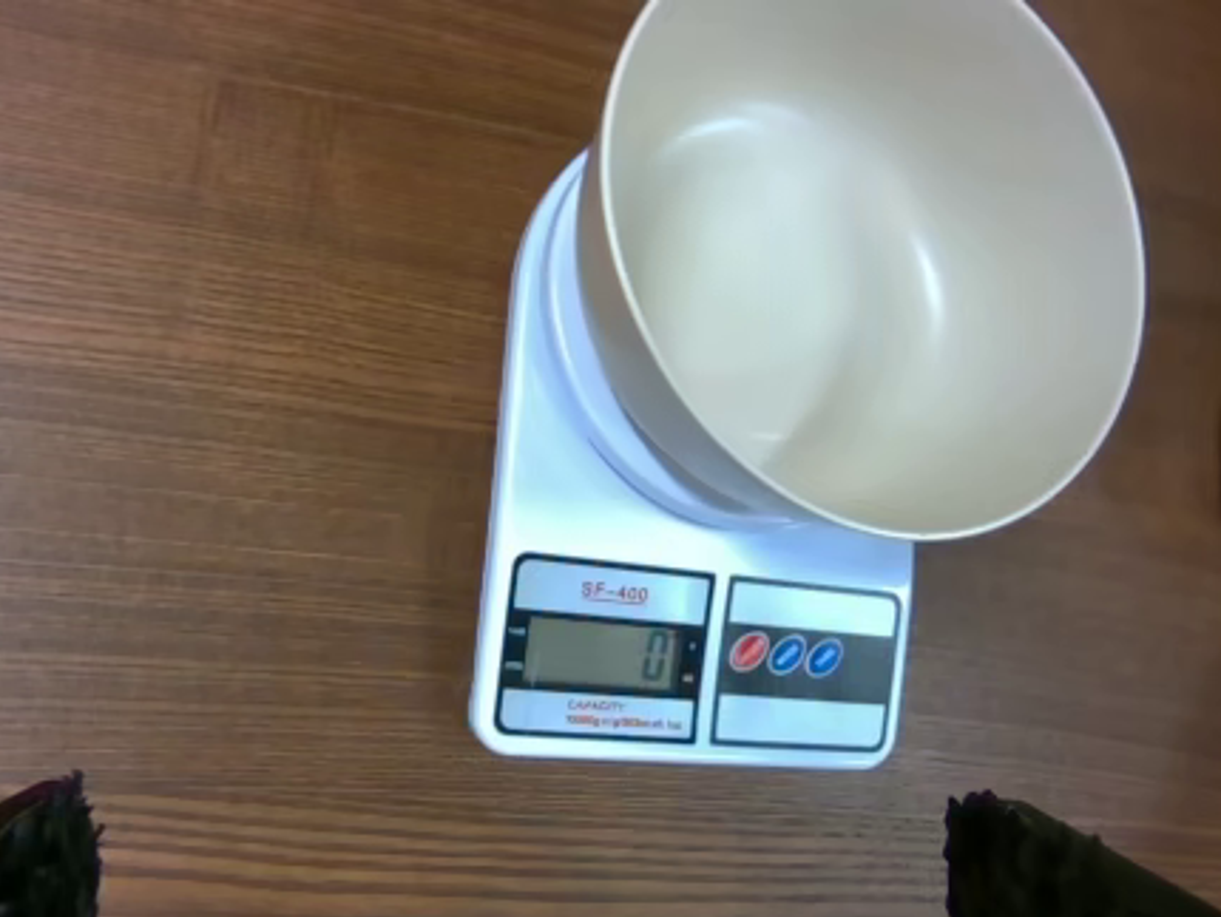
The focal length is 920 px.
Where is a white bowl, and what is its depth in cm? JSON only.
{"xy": [861, 237], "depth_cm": 30.2}
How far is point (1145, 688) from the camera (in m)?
0.377
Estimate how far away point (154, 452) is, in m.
0.272
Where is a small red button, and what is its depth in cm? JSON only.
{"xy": [753, 643], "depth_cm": 30.3}
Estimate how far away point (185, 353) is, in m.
0.278
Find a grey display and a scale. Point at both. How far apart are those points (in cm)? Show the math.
Grey display: pixel (594, 654), depth ≈ 28.7 cm
Scale: pixel (691, 620), depth ≈ 29.6 cm
Offset in the image plane ≈ 3.3 cm
Depth offset = 29.6 - 28.7 = 0.9 cm
Total distance = √(offset in the image plane² + depth offset²) = √(3.3² + 0.9²) = 3.4 cm
